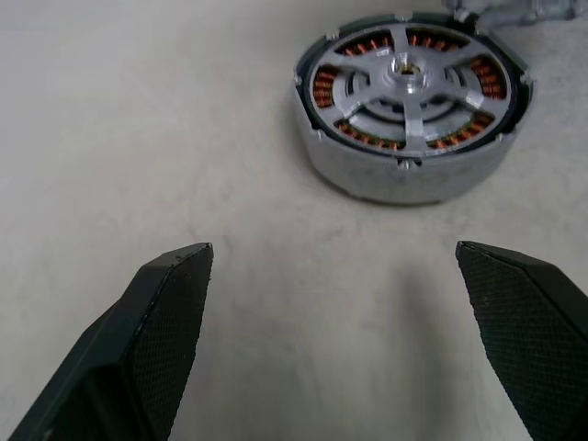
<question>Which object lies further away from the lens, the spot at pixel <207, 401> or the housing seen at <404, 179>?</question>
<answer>housing seen at <404, 179></answer>
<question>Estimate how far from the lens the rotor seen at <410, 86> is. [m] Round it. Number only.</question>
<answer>0.11</answer>
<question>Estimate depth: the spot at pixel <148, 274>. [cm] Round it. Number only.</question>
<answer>7</answer>
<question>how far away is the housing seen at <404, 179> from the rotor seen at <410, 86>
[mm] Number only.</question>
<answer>32</answer>
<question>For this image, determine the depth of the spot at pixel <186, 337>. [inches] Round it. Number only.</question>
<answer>3</answer>
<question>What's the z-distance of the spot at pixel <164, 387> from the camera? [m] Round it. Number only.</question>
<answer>0.06</answer>
